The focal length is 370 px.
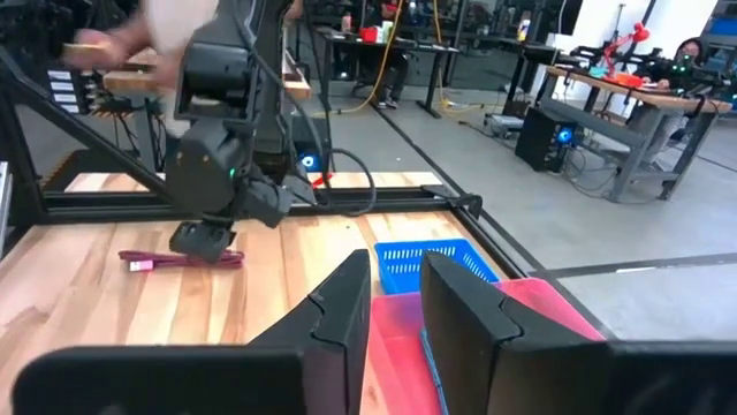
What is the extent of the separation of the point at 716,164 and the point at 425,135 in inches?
126.20

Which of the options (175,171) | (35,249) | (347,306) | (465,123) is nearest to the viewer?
(347,306)

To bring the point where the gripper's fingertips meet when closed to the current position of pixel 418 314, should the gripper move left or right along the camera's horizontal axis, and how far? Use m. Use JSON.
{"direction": "right", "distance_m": 0.053}

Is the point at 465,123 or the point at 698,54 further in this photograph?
the point at 465,123

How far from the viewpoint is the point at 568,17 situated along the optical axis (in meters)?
3.70

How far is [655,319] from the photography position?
1863mm

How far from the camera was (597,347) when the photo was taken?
0.142 ft

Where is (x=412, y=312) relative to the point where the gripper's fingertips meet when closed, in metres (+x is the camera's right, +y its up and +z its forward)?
(0.045, -0.111, 0.349)

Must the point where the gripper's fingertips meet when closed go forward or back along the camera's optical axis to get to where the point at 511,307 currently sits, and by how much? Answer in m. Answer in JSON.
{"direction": "back", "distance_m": 0.037}

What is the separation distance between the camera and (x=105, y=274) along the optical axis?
50.4 centimetres

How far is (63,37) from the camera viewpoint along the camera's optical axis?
1.57 meters

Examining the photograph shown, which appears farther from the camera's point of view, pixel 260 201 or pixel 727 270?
pixel 727 270

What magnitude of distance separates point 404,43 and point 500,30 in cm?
132.2

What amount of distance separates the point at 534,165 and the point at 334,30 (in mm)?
2639

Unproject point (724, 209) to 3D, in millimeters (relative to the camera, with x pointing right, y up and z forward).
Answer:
(3056, -24, 3167)

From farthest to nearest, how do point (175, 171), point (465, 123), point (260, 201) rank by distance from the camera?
point (465, 123), point (260, 201), point (175, 171)

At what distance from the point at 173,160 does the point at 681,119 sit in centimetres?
376.1

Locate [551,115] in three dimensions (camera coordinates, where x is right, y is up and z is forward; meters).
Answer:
(1.677, 0.826, 3.396)

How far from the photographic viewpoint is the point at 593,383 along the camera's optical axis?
42 millimetres

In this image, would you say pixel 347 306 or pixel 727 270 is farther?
pixel 727 270

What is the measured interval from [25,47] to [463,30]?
14.385ft

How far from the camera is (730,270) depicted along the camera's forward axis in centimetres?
235.1

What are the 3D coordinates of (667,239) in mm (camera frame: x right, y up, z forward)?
(2118, -230, 2613)

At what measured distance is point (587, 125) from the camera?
3.24 meters

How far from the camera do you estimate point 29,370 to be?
3.5 centimetres

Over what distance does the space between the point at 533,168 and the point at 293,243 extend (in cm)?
339.3

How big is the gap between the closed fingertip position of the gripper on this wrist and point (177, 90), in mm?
286
